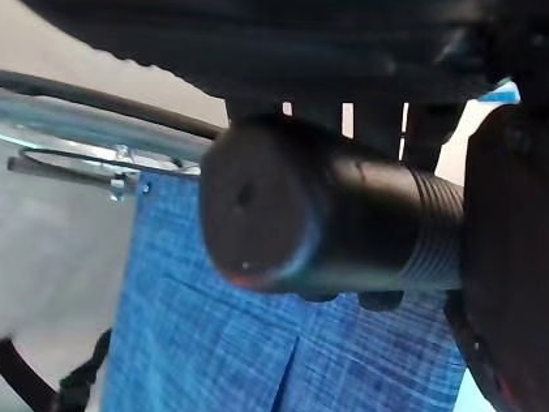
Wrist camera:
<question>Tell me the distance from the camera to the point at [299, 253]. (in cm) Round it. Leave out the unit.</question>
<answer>7</answer>
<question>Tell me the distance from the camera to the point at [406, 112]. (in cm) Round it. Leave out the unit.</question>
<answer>11</answer>
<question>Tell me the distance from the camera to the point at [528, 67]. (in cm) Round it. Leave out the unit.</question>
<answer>6</answer>
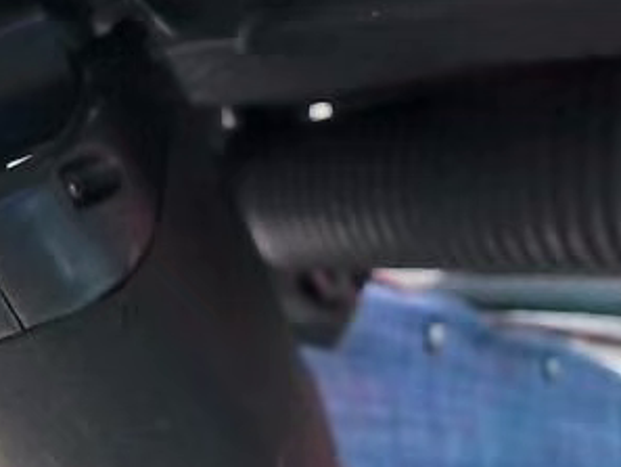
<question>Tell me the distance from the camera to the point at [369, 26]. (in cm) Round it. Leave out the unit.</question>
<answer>6</answer>
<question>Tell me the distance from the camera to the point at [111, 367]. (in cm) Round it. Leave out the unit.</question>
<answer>6</answer>
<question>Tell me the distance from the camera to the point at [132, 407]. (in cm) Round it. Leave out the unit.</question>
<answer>6</answer>
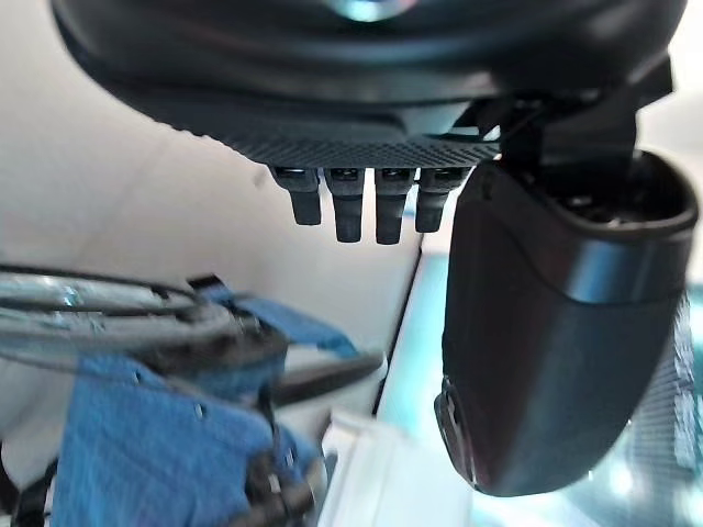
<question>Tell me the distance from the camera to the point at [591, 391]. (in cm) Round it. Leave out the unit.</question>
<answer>6</answer>
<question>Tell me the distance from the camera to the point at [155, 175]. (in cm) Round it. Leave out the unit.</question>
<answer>70</answer>
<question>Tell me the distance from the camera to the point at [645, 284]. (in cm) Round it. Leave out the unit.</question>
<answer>5</answer>
